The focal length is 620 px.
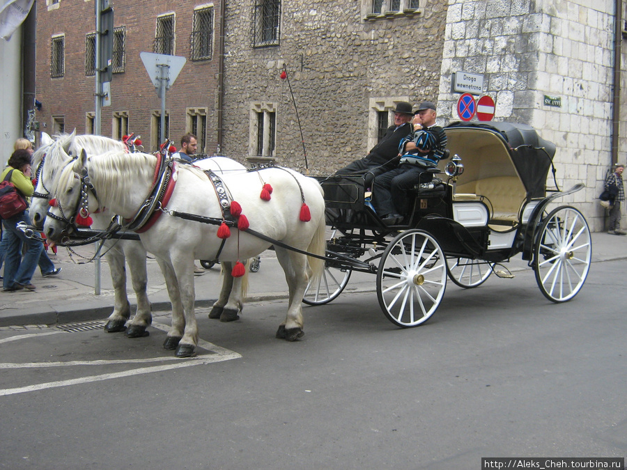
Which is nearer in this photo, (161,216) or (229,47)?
(161,216)

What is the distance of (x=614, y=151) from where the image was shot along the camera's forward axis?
1669 cm

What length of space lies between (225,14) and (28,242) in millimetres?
15650

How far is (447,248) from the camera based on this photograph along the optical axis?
22.7 ft

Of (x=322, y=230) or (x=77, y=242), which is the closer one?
(x=77, y=242)

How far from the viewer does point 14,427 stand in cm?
361

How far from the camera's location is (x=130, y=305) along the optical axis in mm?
6746

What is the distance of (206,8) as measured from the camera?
862 inches

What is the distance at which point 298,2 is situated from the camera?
61.7 ft

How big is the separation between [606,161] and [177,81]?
14.8 m

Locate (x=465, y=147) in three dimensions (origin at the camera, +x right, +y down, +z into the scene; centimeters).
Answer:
(207, -120, 853)

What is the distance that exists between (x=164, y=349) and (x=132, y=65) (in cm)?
2197

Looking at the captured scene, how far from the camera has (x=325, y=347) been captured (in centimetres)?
553

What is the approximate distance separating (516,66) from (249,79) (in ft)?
30.7

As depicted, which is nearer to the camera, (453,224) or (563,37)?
(453,224)

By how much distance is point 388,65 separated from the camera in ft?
54.5

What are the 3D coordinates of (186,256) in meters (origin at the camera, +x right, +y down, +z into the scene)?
(-1.02, 0.17, 5.03)

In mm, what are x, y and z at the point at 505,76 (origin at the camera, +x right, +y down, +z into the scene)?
(4390, -3633, 14281)

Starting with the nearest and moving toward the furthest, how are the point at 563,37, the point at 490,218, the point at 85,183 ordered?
the point at 85,183
the point at 490,218
the point at 563,37

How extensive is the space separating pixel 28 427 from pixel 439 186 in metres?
4.55

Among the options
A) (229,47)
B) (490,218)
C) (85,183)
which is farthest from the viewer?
(229,47)

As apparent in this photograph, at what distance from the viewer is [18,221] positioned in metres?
7.41

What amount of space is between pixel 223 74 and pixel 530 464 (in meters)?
19.8
